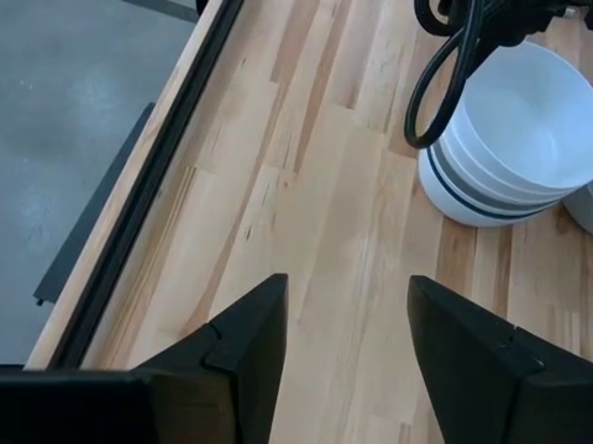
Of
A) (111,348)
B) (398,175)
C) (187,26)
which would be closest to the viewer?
(111,348)

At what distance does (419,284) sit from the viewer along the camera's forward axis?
0.314ft

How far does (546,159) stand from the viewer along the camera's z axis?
0.380 m

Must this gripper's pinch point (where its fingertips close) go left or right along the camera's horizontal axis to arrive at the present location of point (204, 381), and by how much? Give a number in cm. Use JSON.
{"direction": "left", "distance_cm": 2.7}

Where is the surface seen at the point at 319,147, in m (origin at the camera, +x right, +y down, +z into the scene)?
(0.028, -0.091, 0.486)

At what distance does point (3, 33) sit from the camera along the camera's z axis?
1.554m

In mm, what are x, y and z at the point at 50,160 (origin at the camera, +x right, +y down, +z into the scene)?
(-825, -205, 1381)

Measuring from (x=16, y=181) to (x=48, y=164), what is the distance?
0.108m

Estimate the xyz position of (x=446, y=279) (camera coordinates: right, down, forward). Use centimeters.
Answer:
(17.0, 6.5, 44.1)

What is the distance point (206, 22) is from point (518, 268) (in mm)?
494

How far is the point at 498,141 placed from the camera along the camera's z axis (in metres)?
0.382

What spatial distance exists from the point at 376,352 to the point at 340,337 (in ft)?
0.132

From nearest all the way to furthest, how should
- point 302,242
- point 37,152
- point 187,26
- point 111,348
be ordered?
1. point 111,348
2. point 302,242
3. point 37,152
4. point 187,26

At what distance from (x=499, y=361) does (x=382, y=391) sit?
368 mm

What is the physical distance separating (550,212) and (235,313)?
52.3 cm

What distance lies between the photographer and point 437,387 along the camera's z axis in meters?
0.086

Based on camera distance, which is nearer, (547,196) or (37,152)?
(547,196)

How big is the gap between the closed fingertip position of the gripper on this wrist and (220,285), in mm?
326

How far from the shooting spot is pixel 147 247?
42.4cm

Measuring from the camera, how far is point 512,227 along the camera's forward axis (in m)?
0.472

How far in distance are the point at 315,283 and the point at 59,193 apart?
4.007 ft

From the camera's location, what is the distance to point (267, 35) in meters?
0.541

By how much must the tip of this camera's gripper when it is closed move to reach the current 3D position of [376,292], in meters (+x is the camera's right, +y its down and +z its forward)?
(0.070, 0.057, 0.320)

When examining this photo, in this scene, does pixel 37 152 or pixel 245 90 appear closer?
pixel 245 90

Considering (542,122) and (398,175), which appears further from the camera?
(398,175)

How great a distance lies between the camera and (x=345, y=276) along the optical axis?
43.2 centimetres

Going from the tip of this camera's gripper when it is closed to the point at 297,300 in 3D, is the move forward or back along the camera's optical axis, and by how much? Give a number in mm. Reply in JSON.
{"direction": "forward", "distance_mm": 310}
